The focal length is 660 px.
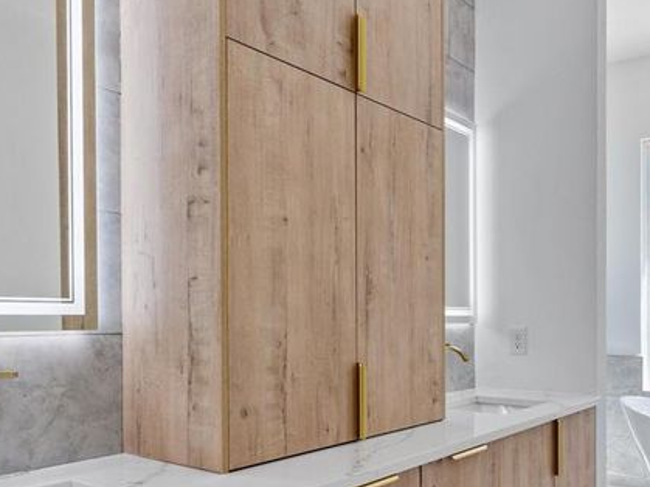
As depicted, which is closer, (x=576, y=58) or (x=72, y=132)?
(x=72, y=132)

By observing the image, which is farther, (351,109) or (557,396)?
(557,396)

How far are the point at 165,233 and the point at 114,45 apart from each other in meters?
0.48

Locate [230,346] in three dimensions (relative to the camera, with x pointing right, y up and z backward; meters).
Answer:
(-0.20, -0.22, -1.38)

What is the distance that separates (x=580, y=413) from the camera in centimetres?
248

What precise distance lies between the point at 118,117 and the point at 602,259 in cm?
195

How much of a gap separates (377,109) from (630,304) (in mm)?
3298

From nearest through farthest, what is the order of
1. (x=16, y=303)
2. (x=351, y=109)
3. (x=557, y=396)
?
(x=16, y=303), (x=351, y=109), (x=557, y=396)

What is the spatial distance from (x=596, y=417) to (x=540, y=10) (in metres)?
1.73

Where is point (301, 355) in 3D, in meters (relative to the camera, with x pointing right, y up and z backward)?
(-0.05, -0.27, -1.54)

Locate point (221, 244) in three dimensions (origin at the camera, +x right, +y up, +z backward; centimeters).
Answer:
(-22, -1, -139)

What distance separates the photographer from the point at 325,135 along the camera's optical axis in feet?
5.46

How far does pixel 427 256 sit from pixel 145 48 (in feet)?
3.16

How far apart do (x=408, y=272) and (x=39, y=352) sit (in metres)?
1.00

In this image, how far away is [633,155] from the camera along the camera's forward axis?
4583 mm

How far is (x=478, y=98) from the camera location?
10.1ft

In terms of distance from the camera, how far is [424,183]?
2015 mm

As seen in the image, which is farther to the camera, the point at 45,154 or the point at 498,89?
the point at 498,89

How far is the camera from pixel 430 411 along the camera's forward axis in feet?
6.44

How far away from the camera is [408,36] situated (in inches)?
78.7

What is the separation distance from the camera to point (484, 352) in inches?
116

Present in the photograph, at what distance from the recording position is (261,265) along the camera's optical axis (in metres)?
1.46

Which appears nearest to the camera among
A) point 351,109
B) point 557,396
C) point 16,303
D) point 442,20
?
point 16,303
